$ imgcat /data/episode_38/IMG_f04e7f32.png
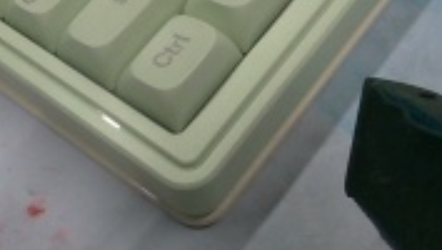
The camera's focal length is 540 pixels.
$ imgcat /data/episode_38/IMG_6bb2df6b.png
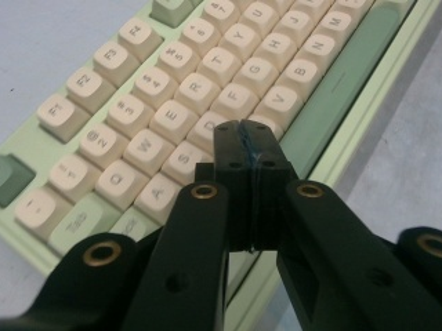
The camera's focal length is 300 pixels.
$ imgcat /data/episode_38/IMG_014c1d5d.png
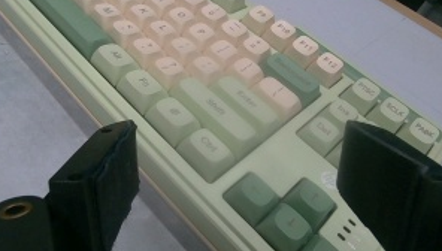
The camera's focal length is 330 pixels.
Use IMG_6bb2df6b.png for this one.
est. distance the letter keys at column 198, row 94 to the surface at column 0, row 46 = 0.18m.
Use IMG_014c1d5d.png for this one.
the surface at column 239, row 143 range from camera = 0.15m.
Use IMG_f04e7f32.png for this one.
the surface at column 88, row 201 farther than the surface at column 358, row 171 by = 0.03m.
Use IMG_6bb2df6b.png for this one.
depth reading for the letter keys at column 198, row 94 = 0.14m.
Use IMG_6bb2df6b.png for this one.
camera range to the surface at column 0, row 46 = 0.22m.
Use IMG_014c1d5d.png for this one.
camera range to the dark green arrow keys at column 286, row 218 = 0.13m.
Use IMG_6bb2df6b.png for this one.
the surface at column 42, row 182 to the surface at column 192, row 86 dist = 0.08m.
